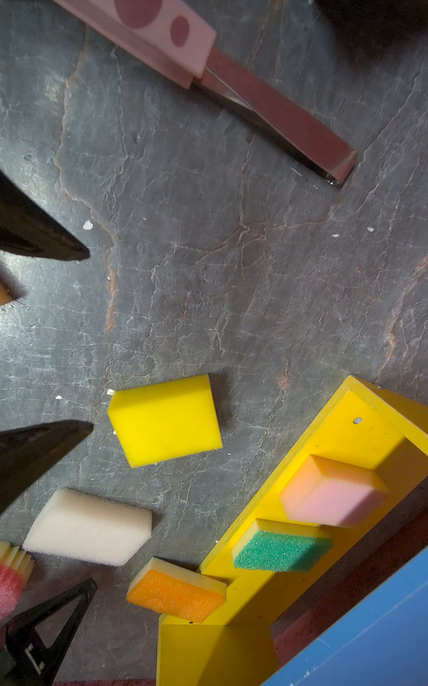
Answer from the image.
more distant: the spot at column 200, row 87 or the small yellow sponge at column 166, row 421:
The small yellow sponge at column 166, row 421.
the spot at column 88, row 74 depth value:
14 centimetres.
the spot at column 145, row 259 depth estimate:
19 centimetres.
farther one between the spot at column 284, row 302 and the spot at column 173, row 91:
The spot at column 284, row 302.
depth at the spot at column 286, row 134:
15 centimetres.
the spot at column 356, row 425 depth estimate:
28 centimetres.
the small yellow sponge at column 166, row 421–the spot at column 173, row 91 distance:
24 centimetres.
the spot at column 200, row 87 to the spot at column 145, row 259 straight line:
11 centimetres.
